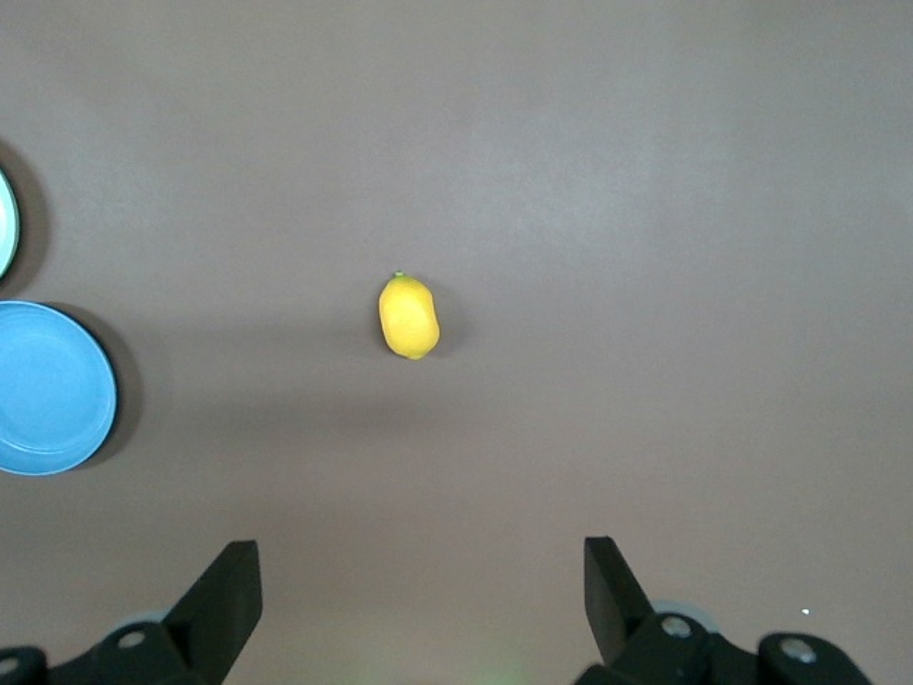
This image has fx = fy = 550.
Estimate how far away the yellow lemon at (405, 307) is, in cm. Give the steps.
Physical size ≈ 9.3 cm
Edge pixels: (398, 271), (417, 359)
Size in the image = √((417 - 398)² + (359 - 271)²) = 90 px
Depth = focal length · physical size / size in the image = 550 · 9.3 / 90 = 56.8 cm
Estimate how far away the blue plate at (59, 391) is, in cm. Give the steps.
Physical size ≈ 18.2 cm
Edge pixels: (58, 311), (58, 471)
Size in the image = 471 - 311 = 160 px
Depth = focal length · physical size / size in the image = 550 · 18.2 / 160 = 62.6 cm
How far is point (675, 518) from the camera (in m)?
0.652
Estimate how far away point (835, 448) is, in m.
0.638
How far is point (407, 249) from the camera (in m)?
0.602
